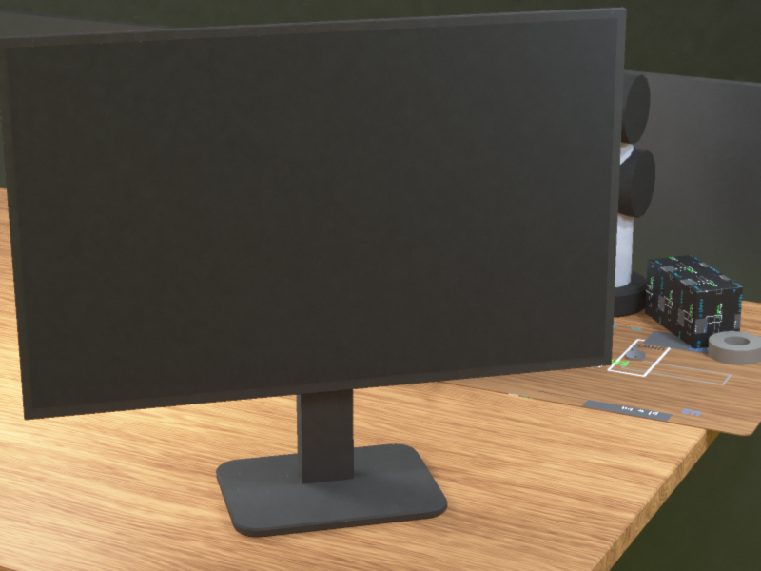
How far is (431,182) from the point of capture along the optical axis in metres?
1.745

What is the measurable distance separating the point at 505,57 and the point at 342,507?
0.479m

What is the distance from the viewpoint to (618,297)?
2319 mm

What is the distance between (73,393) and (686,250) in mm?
1113

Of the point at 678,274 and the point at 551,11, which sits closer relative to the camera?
the point at 551,11

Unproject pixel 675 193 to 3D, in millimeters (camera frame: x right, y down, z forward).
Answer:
(424, -132, 2524)

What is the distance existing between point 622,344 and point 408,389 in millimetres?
310

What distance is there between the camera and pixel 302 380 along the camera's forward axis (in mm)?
1781

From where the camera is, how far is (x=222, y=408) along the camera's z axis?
2.045 metres

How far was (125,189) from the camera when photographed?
1675 mm

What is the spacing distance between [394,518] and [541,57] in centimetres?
48.1

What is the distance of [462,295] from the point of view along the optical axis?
1.792 metres

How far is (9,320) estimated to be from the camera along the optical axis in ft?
7.647

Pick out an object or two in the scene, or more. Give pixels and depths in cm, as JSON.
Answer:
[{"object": "monitor", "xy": [312, 226], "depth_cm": 173.1}]

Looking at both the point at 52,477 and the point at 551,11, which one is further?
the point at 52,477

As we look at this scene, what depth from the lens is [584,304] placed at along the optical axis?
5.997ft

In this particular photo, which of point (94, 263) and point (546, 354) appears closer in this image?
point (94, 263)

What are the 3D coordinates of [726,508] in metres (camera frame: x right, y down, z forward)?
(0.518, 0.334, 2.635)
